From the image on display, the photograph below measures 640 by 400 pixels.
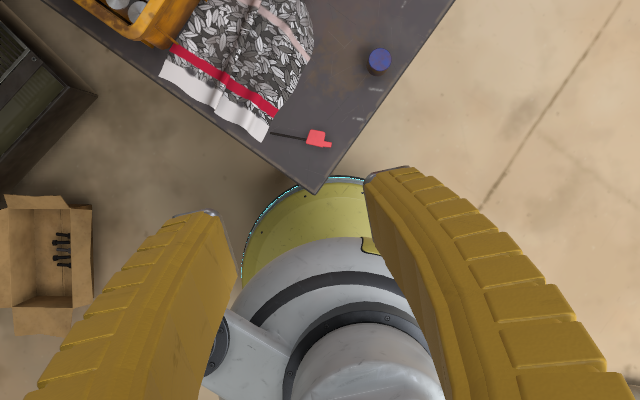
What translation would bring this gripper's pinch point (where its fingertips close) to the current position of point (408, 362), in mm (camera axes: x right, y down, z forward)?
(82, 126, 227)

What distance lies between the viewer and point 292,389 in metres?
0.46

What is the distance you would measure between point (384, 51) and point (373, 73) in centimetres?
3.3

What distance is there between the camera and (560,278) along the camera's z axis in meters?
1.32

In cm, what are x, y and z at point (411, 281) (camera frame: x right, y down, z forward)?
(2.4, 2.1, 12.1)

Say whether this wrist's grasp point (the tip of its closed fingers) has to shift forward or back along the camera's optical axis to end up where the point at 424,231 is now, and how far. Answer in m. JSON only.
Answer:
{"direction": "back", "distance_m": 0.051}

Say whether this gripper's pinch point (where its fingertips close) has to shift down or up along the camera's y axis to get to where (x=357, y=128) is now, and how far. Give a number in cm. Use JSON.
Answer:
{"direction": "up", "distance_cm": 10.6}

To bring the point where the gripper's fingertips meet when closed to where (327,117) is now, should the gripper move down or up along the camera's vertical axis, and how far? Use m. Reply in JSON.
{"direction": "up", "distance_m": 0.121}

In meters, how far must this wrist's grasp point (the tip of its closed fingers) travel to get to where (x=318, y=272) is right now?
0.38

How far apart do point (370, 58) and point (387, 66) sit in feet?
0.08

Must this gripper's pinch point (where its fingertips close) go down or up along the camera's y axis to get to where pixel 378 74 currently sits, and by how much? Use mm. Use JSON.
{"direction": "up", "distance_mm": 174}

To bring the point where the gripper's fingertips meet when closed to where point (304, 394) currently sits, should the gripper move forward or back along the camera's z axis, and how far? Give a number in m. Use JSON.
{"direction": "forward", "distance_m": 0.221}

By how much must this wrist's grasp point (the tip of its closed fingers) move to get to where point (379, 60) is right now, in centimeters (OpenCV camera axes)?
(8.2, -18.5, 41.7)

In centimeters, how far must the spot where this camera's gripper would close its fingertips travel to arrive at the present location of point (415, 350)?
31.7

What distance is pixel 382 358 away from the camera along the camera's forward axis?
392mm

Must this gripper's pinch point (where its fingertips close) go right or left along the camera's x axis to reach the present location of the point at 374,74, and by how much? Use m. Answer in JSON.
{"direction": "right", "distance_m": 0.079}

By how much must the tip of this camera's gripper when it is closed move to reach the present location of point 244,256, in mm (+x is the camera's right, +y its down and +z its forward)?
(-165, 119, 903)

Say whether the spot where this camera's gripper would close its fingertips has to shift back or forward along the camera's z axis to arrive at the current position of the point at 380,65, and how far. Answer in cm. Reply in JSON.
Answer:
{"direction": "forward", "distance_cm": 41.7}

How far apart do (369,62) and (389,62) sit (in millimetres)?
25

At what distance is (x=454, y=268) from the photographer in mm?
98
